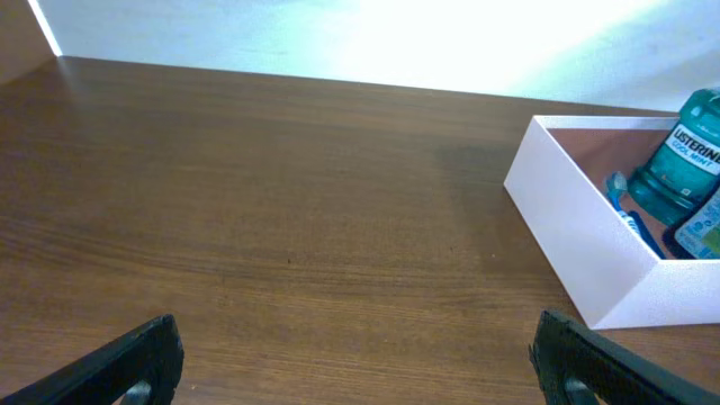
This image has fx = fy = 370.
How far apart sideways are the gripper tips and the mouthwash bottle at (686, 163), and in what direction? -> right by 0.334 m
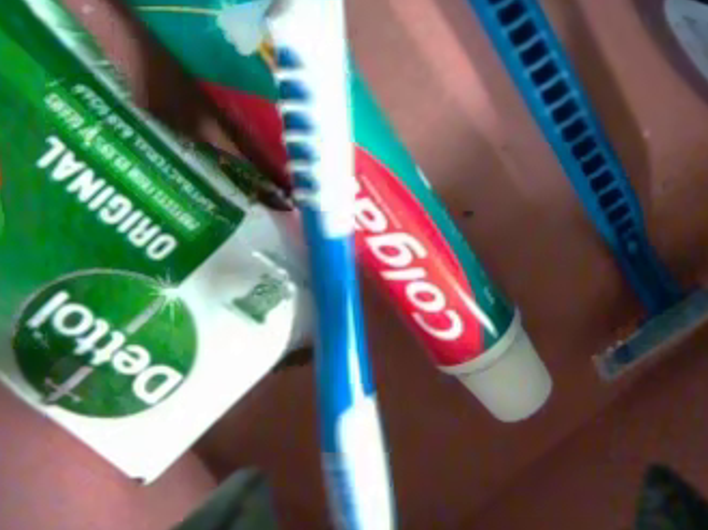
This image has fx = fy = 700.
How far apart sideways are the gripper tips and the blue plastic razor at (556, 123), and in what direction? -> right by 0.021 m
